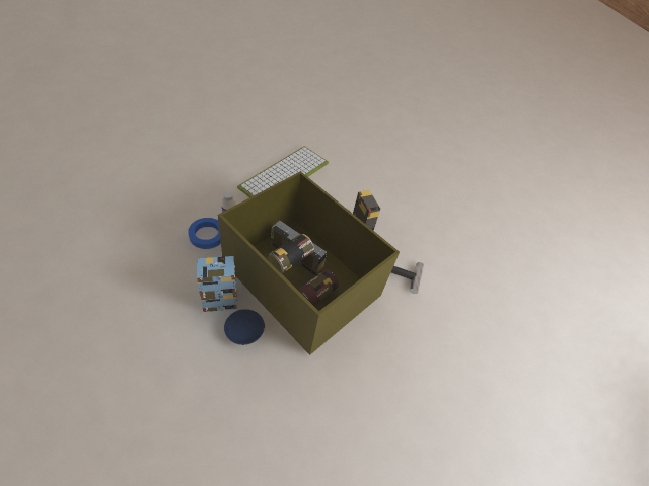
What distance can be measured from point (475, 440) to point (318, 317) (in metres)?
0.51

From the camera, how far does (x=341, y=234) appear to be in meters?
1.25

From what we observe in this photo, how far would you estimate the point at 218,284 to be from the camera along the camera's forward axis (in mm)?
1071

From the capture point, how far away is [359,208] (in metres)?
1.32

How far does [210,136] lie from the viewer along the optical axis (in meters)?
1.66

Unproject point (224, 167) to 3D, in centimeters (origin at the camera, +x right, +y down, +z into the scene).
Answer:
(-37.6, -28.5, 155.3)

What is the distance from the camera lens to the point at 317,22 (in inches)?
96.39

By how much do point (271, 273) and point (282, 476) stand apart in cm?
46.5

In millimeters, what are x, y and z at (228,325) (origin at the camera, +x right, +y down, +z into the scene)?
(-263, 227, 1132)

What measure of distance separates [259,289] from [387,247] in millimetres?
377

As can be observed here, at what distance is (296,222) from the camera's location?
1.42 meters

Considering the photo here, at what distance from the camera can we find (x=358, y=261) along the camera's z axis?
49.59 inches

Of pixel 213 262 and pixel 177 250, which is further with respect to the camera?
pixel 177 250

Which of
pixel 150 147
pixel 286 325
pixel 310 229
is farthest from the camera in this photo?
pixel 150 147

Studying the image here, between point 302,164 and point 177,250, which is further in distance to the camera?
point 302,164

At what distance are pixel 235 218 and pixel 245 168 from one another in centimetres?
45.5

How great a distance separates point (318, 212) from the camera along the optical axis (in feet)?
4.22
